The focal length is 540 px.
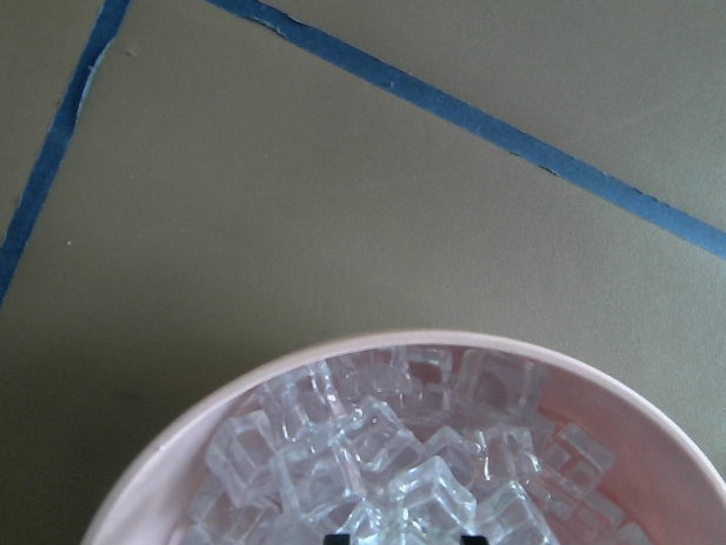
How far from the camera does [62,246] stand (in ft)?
0.760

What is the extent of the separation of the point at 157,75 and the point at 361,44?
86mm

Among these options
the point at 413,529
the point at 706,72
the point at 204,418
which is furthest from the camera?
the point at 706,72

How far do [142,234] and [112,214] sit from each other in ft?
0.050

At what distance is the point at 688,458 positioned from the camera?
0.149m

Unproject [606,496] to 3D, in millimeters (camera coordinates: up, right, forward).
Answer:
(-82, 89, 200)

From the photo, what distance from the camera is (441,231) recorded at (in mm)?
237

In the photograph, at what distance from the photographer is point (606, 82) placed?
232 mm

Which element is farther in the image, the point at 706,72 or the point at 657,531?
the point at 706,72

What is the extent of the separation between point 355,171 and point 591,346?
13.1 cm

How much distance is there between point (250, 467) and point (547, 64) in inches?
7.85

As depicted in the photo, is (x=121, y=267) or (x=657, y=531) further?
(x=121, y=267)

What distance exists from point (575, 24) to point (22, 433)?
29.8 centimetres

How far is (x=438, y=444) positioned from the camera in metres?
0.194

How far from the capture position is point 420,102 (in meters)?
0.230

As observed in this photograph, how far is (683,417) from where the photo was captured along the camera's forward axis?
25.1 cm

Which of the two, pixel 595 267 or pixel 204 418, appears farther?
pixel 595 267

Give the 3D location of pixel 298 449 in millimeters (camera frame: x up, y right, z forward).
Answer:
(-61, -22, 187)

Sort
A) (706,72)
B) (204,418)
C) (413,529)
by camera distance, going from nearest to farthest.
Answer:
(204,418) → (413,529) → (706,72)

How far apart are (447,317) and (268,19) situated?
14.7 cm

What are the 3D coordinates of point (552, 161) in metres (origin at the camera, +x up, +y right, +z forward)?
(0.048, 0.081, 0.235)

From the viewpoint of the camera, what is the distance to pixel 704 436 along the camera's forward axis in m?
0.252

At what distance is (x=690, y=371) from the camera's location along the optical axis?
0.813ft
